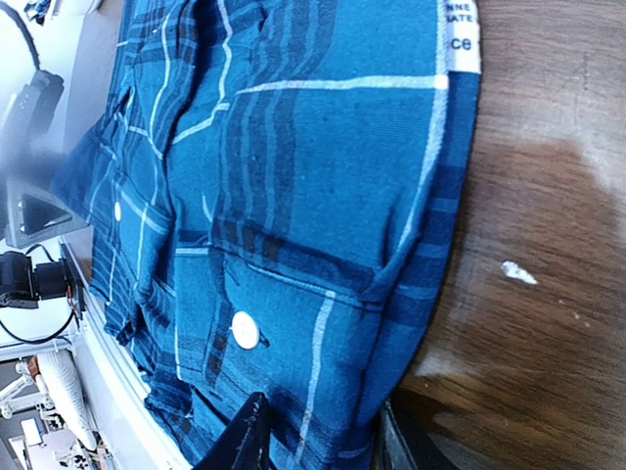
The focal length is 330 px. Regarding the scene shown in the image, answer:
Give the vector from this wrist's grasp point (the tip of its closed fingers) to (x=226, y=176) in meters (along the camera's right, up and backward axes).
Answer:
(-0.031, 0.073, -0.012)

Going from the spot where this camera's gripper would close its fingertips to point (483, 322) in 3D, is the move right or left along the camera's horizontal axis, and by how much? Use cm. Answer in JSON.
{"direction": "right", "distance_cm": 4.0}

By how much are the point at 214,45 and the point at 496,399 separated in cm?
16.5

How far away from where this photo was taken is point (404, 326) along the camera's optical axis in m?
0.079

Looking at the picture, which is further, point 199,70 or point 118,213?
point 118,213

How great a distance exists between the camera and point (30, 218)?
19.9cm

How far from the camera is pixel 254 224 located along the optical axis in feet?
0.319

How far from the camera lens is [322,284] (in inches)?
3.25

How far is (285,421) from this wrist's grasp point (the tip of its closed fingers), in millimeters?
12

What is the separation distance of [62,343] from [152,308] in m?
0.709

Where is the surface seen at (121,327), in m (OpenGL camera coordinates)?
(-0.161, -0.077, -0.233)

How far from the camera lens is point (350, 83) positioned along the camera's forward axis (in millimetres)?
75

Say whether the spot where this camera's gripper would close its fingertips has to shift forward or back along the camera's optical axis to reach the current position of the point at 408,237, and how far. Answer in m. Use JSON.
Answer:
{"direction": "back", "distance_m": 0.020}

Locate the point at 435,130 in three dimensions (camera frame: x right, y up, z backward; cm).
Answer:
(2.5, 2.2, -6.5)

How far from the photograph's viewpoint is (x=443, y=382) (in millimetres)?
81

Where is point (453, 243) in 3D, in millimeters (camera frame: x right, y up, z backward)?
(34, -2, -78)

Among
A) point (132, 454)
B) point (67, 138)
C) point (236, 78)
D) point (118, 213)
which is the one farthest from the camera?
point (67, 138)

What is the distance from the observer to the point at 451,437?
7.9cm

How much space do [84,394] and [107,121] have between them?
76.5 centimetres

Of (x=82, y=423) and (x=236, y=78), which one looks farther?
(x=82, y=423)

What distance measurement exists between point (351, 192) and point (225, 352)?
75mm

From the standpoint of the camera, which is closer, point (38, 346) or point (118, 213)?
point (118, 213)

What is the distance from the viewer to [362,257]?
0.255ft

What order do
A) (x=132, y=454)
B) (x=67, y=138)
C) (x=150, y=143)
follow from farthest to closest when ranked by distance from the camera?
(x=67, y=138), (x=132, y=454), (x=150, y=143)

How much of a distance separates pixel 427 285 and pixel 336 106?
49 millimetres

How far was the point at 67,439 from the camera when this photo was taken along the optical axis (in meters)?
2.354

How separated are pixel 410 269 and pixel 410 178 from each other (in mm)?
21
